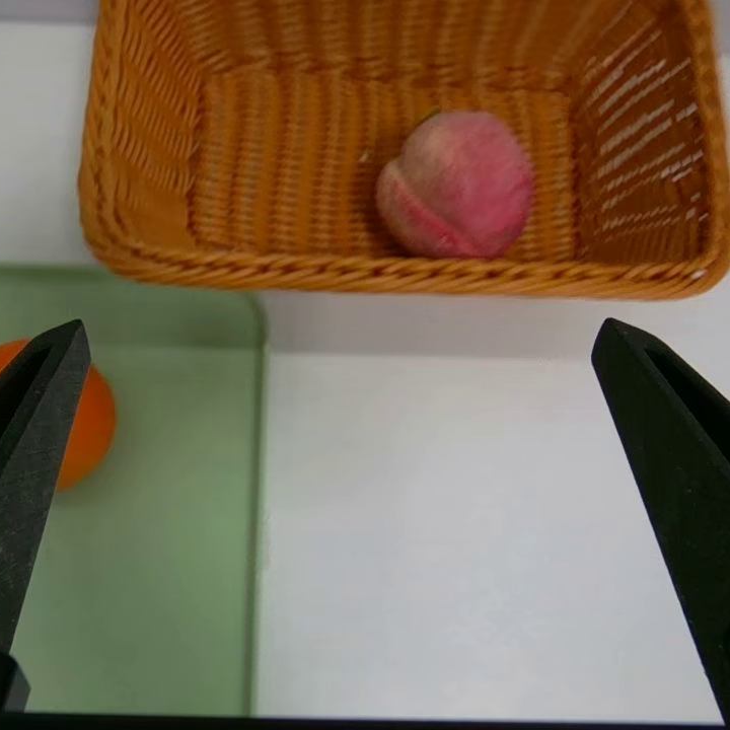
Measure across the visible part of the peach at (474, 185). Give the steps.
Physical span ≈ 7.5 cm
Edges: (375, 185), (534, 185)
Apparent span = 534 − 375 = 159 px
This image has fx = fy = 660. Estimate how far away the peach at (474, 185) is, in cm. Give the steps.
Depth = focal length × physical span ÷ apparent span = 660 × 7.5 ÷ 159 = 31.1 cm
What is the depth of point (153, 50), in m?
0.339
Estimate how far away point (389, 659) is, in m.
0.329
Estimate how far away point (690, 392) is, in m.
0.097
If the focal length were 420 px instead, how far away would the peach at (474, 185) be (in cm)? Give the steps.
Depth = focal length × physical span ÷ apparent span = 420 × 7.5 ÷ 159 = 19.8 cm
